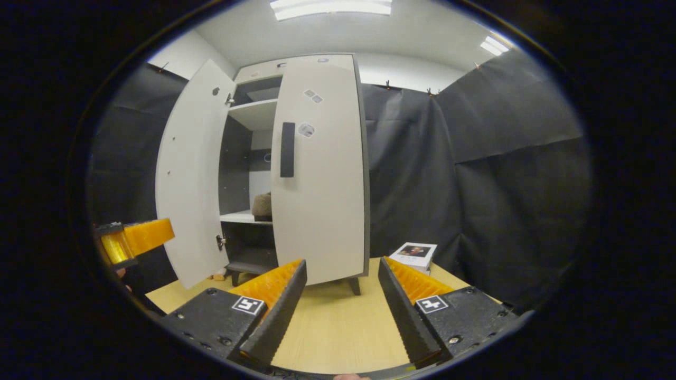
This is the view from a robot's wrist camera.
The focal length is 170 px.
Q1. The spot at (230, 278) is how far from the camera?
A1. 522 millimeters.

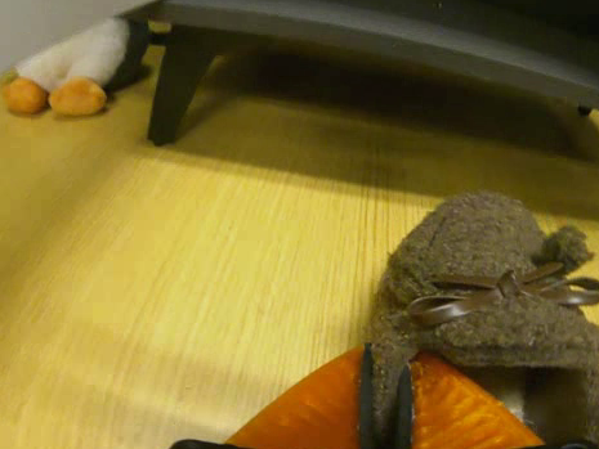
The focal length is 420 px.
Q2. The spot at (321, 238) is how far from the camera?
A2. 246 millimeters.

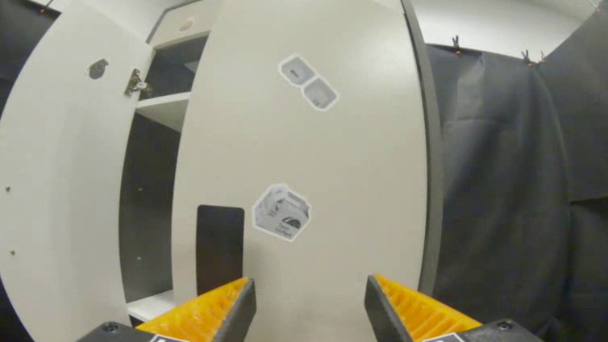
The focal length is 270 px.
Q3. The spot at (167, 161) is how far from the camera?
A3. 520 millimeters.

